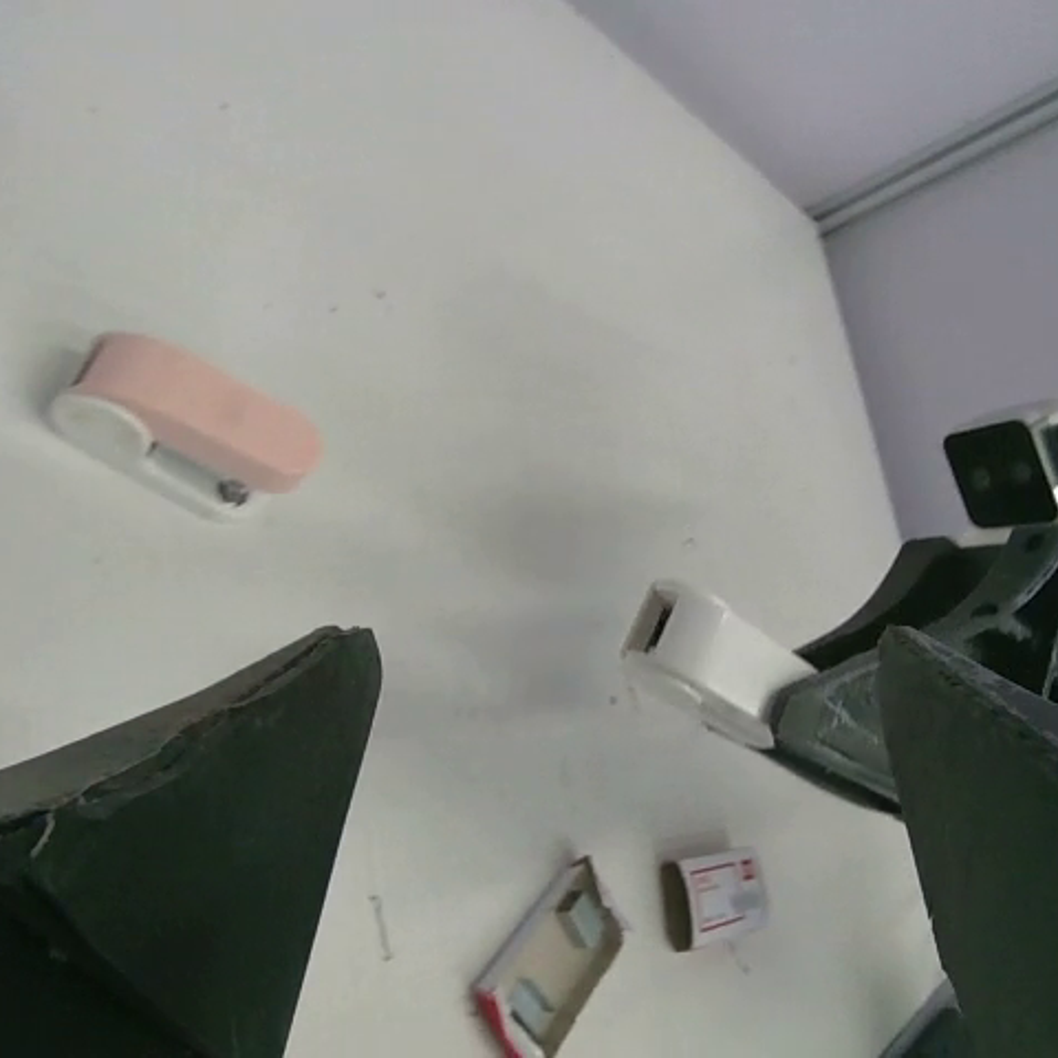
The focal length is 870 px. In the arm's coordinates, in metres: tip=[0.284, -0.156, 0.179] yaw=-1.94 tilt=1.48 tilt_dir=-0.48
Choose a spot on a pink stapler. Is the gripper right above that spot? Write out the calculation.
Pink stapler: at (157, 413)
Spot straight below the gripper: (160, 788)
Gap right in the image ≈ -0.045 m
Gap up in the image ≈ 0.085 m
Image right, in the arm's axes = (cos(yaw), sin(yaw)) = (cos(-1.94), sin(-1.94)) = (-0.361, -0.933)
Image up, in the arm's axes = (-sin(yaw), cos(yaw)) = (0.933, -0.361)
Move = gap right × image right + gap up × image up = -0.045 × (-0.361, -0.933) + 0.085 × (0.933, -0.361) = (0.096, 0.011) m
Goal = tip + move = (0.284, -0.156) + (0.096, 0.011) = (0.380, -0.145) m
Distance to move = √(0.096² + 0.011²) = 0.097 m
Lined up (within 0.02 m)? 0.097 ≥ 0.02, so no
